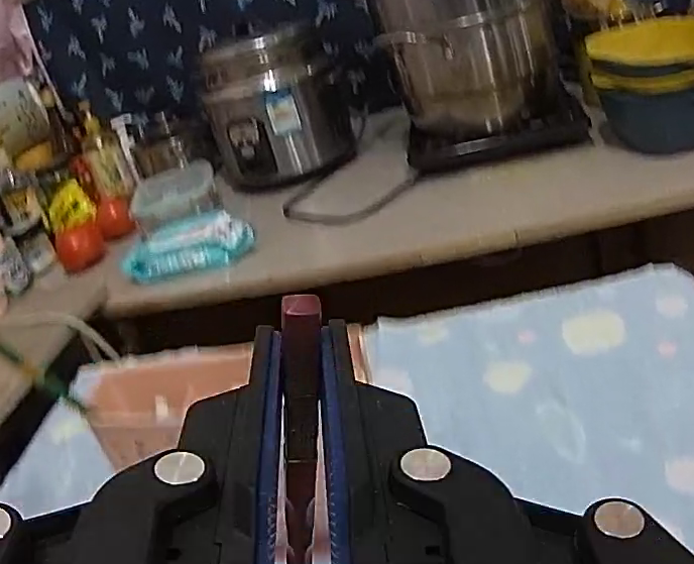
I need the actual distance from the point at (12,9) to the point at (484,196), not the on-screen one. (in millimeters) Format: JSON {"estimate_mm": 1136}
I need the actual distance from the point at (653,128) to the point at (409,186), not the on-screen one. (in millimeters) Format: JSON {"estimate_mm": 366}
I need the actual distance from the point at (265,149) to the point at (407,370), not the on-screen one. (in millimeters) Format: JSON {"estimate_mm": 558}
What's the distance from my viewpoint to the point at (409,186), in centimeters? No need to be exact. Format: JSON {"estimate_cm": 92}
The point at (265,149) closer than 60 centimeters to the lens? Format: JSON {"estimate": false}
